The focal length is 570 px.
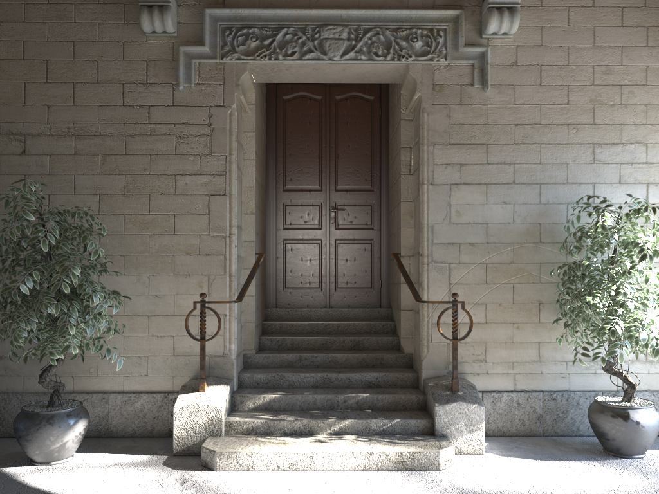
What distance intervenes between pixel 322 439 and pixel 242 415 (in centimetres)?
56

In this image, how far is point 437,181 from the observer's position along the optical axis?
388 cm

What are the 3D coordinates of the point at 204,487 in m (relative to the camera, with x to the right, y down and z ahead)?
(-0.64, 1.10, 2.92)

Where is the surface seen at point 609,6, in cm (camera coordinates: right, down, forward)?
(192, -183, 390)

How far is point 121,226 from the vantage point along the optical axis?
12.6ft

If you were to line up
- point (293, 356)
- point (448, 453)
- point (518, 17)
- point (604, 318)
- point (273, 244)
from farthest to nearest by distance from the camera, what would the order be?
point (273, 244)
point (293, 356)
point (518, 17)
point (604, 318)
point (448, 453)

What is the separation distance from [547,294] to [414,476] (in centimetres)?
162

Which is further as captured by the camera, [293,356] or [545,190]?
[293,356]

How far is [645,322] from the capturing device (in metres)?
3.26

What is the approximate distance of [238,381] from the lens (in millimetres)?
3981

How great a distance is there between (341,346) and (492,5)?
104 inches

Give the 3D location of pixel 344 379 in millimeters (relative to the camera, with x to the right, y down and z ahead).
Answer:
(106, 744, 3989)

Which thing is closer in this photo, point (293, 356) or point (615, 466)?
point (615, 466)

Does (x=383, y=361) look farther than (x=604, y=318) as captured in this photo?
Yes

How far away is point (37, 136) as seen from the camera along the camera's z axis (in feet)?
12.7

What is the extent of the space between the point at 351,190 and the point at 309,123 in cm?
70

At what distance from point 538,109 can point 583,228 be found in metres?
0.92

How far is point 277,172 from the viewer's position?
506cm

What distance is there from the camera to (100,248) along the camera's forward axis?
10.5 ft

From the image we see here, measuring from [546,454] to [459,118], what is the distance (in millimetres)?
2245

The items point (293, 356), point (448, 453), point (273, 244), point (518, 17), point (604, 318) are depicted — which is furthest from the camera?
point (273, 244)

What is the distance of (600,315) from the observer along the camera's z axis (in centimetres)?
333

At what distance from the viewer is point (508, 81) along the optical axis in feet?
12.8
